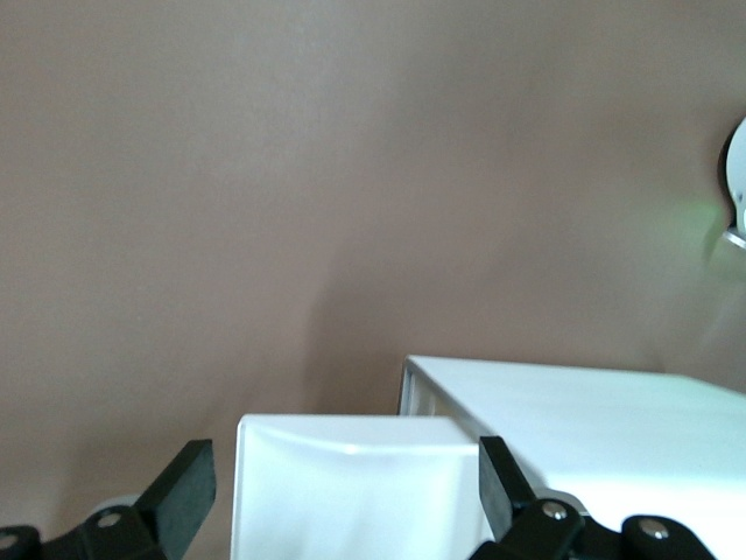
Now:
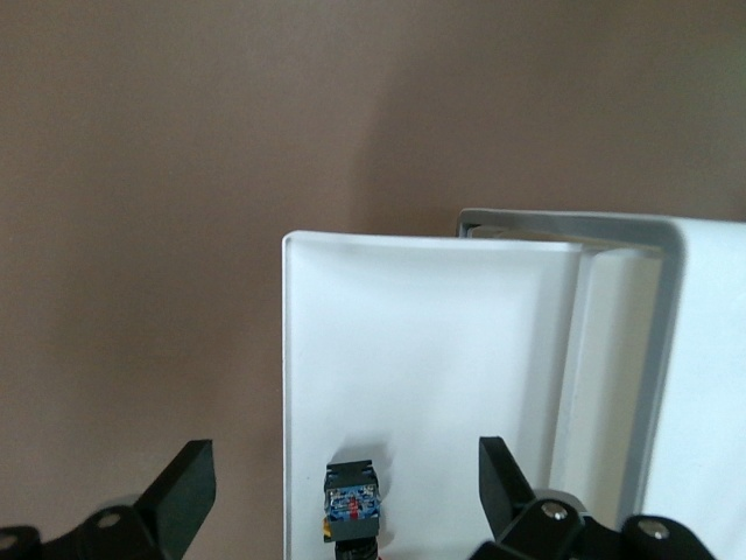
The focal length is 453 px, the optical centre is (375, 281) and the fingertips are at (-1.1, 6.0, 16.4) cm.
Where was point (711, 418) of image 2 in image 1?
out of view
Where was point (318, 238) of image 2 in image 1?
[268, 431]
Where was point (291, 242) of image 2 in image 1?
[245, 427]
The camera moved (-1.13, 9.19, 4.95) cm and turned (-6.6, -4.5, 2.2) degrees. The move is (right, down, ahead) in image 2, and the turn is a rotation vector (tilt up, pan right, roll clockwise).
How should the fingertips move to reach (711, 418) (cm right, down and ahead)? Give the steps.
In image 1: out of view, so can't triangulate
Estimated depth: about 20.1 cm
Right of the camera: about 15.1 cm
Down from the camera: about 6.1 cm
From the fingertips = (right, down, depth) - fingertips = (15.1, 6.1, 20.1) - (-1.1, 6.0, 16.4) = (16.2, 0.1, 3.7) cm
Between the fingers? no
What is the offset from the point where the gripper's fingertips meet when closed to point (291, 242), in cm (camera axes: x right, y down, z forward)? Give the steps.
In image 1: (245, 427)
Lens distortion: small
Without the rotation = (245, 427) rotated by (6.6, 4.5, -2.2) degrees = (290, 373)
Parallax in y = 373 - 242 = 131 px
Pixels from centre = 373 - 281 = 92 px
Depth = (focal length * move down - pixels from centre * move ahead) / parallax = (453 * 9.19 - 92 * 4.95) / 131 = (4163.07 - 455.4) / 131 = 3707.67 / 131 = 28.3 cm
Right of the camera = (x - centre x) * depth / focal length = (291 - 375) * 28.3 / 453 = -5.2 cm
Down from the camera = (y - centre y) * depth / focal length = (242 - 281) * 28.3 / 453 = -2.4 cm
From the fingertips = (right, down, depth) - fingertips = (-5.2, -2.4, 28.3) - (-1.1, 6.0, 16.4) = (-4.1, -8.4, 11.9) cm
Between the fingers? no
